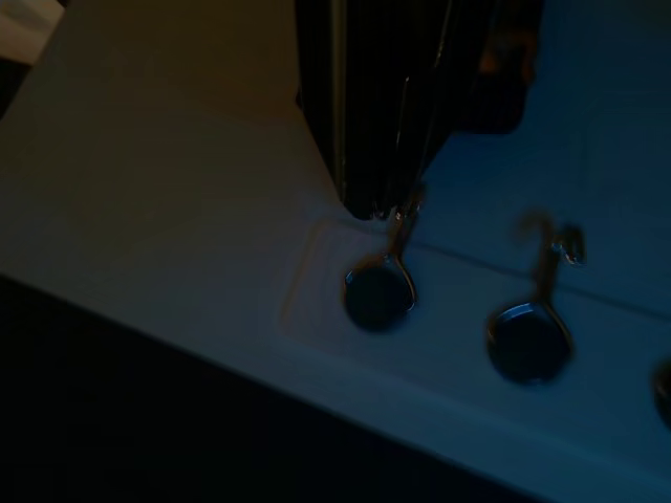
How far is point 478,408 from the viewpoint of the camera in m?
0.11

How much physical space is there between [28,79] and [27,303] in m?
0.09

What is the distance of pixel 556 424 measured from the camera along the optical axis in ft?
0.35

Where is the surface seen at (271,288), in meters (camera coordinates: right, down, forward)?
(-0.020, 0.009, 0.127)

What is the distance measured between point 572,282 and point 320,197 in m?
0.08

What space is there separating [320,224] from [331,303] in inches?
0.96

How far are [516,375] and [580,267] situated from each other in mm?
35

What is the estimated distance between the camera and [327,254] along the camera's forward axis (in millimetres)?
126

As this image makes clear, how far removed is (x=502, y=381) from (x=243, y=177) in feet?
0.32

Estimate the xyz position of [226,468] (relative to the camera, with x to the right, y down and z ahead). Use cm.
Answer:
(-3.2, 6.1, 11.9)

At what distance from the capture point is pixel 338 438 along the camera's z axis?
115 mm

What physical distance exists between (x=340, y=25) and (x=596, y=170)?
95 mm

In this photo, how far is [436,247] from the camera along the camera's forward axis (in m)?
0.12

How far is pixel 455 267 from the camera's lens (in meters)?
0.12

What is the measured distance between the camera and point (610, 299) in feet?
0.36

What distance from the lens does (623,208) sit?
0.12m

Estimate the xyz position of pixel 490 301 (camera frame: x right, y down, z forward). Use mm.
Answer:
(43, 12, 115)

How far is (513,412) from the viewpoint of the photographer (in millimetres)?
109
